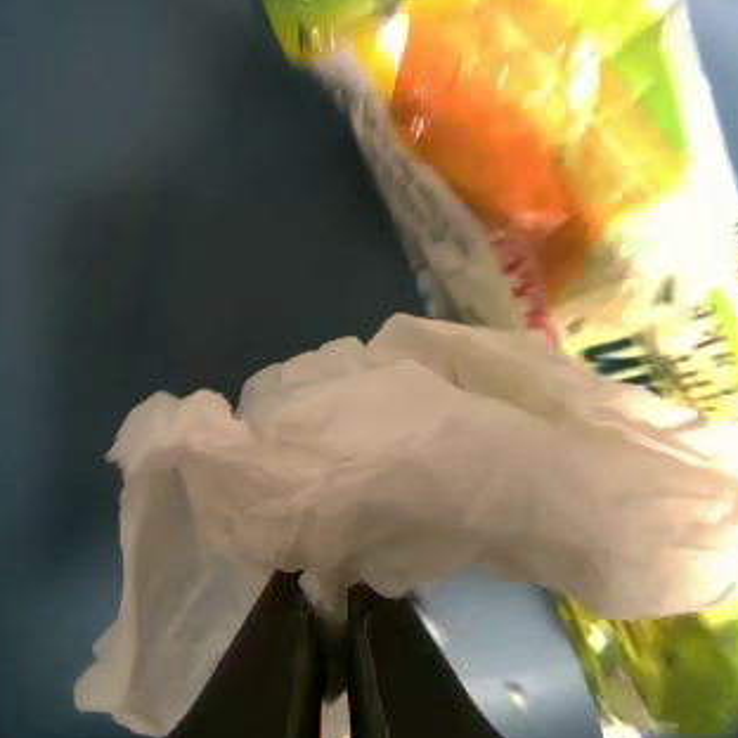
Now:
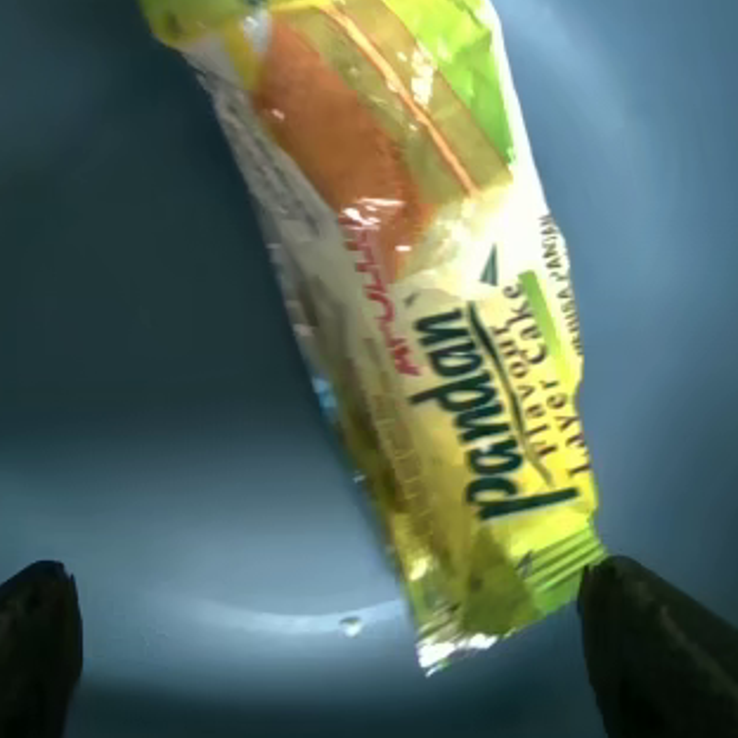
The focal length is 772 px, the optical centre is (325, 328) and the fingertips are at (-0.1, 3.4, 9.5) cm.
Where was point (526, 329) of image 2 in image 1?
[718, 356]
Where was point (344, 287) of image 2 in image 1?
[500, 315]
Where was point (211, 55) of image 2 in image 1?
[345, 66]
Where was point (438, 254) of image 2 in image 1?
[607, 273]
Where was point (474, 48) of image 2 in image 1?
[646, 34]
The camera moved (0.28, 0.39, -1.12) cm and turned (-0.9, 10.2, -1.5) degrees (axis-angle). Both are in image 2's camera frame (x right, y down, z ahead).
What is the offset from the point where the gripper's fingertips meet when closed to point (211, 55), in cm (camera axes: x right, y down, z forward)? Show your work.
Match in image 1: (345, 66)
Lens distortion: small
With the camera's turn undone = (345, 66) rotated by (0.9, -10.2, 1.5) degrees = (214, 48)
Shift in y = 48 - 55 = -7 px, too small to triangulate
Depth by eye ≈ 11.9 cm
Right of the camera = (x - centre x) * depth / focal length = (211 - 325) * 11.9 / 772 = -1.8 cm
Down from the camera = (y - centre y) * depth / focal length = (55 - 328) * 11.9 / 772 = -4.2 cm
From the fingertips = (right, down, depth) - fingertips = (-1.8, -4.2, 11.9) - (-0.1, 3.4, 9.5) = (-1.7, -7.6, 2.4) cm
Would closing now pinch that exact spot? no
